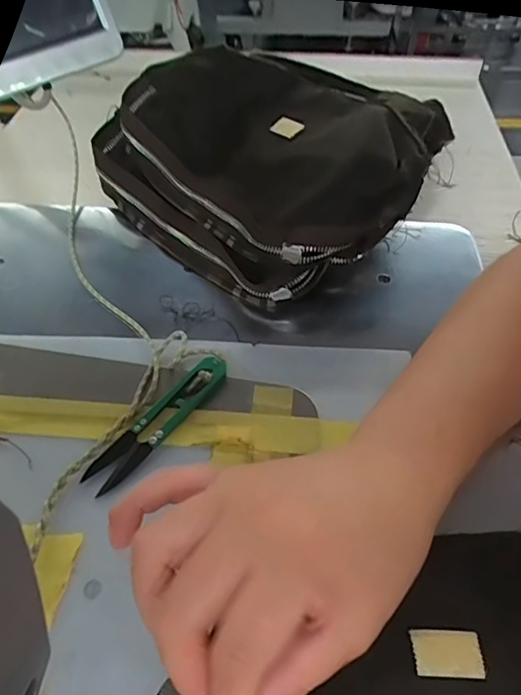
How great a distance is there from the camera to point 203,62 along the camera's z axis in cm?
44.1

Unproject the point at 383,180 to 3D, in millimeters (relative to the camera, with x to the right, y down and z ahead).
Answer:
(85, -116, 354)

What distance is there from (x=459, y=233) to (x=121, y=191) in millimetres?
284

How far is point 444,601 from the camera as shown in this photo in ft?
0.80

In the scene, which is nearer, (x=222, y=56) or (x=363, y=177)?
(x=363, y=177)

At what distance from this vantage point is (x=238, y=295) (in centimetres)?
38.0

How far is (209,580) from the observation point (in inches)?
6.67

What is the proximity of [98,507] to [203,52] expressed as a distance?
0.38 meters

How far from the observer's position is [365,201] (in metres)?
0.35

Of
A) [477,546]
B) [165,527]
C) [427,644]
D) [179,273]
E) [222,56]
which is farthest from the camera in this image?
[222,56]

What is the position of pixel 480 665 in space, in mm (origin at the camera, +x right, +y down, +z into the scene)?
(98, 142, 228)

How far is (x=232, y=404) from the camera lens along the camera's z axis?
0.32 metres

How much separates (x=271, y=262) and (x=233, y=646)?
25.1cm

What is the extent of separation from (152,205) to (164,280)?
0.249 ft

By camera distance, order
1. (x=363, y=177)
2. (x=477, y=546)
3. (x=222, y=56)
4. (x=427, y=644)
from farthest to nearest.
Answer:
(x=222, y=56) > (x=363, y=177) > (x=477, y=546) > (x=427, y=644)

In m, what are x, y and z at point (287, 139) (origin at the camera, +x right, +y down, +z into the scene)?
(0.022, -0.165, 0.406)

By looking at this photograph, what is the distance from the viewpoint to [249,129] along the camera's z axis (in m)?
0.44

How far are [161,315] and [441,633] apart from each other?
258 mm

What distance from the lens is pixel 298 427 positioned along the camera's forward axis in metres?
0.31

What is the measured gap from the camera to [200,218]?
1.320 ft

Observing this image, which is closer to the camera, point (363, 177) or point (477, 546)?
point (477, 546)

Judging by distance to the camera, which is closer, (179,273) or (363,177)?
(363,177)

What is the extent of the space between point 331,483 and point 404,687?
10.2 cm
